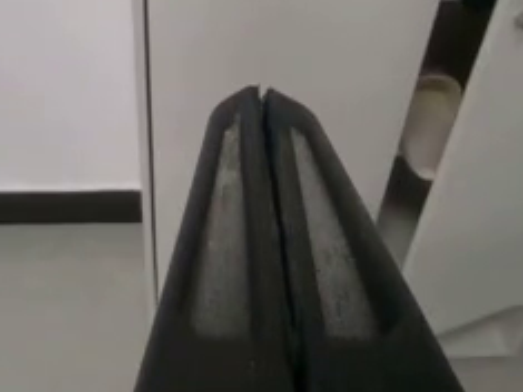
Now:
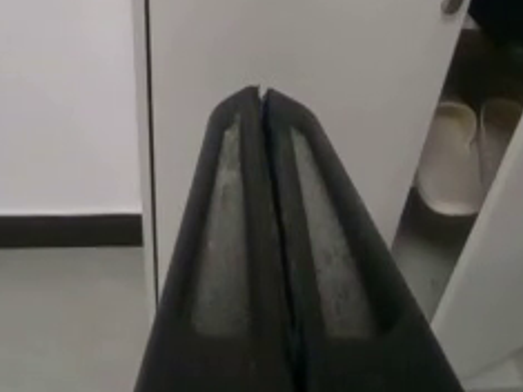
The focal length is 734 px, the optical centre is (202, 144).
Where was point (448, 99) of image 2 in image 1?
[431, 71]
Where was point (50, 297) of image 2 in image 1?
[52, 270]
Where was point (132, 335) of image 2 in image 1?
[131, 306]
